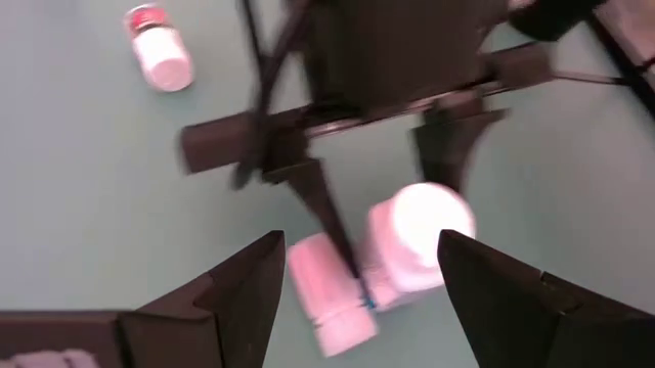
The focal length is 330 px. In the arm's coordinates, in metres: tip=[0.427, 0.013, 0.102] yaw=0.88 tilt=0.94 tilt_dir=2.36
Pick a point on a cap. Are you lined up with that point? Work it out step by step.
Cap: pixel (349, 328)
Spot straight below the gripper: (327, 302)
Gap right in the image ≈ 0.012 m
Gap up in the image ≈ -0.012 m
Image right, in the arm's axes = (cos(yaw), sin(yaw)) = (cos(0.88), sin(0.88)) = (0.637, 0.771)
Image up, in the arm's axes = (-sin(yaw), cos(yaw)) = (-0.771, 0.637)
Move = gap right * image right + gap up * image up = 0.012 * (0.637, 0.771) + (-0.012) * (-0.771, 0.637) = (0.017, 0.002) m
New position = tip + move = (0.427, 0.013) + (0.017, 0.002) = (0.444, 0.015) m
Distance to move = sqrt(0.017^2 + 0.002^2) = 0.017 m
Lined up (within 0.02 m)? 0.017 < 0.02, so yes
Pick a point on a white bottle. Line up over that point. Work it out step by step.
White bottle: pixel (426, 210)
Spot straight below the gripper: (327, 302)
Gap right in the image ≈ 0.038 m
Gap up in the image ≈ 0.030 m
Image right, in the arm's axes = (cos(yaw), sin(yaw)) = (cos(0.88), sin(0.88)) = (0.637, 0.771)
Image up, in the arm's axes = (-sin(yaw), cos(yaw)) = (-0.771, 0.637)
Move = gap right * image right + gap up * image up = 0.038 * (0.637, 0.771) + 0.030 * (-0.771, 0.637) = (0.001, 0.048) m
New position = tip + move = (0.427, 0.013) + (0.001, 0.048) = (0.428, 0.061) m
Distance to move = sqrt(0.001^2 + 0.048^2) = 0.048 m
Lined up already (within 0.02 m)? 0.048 >= 0.02, so no
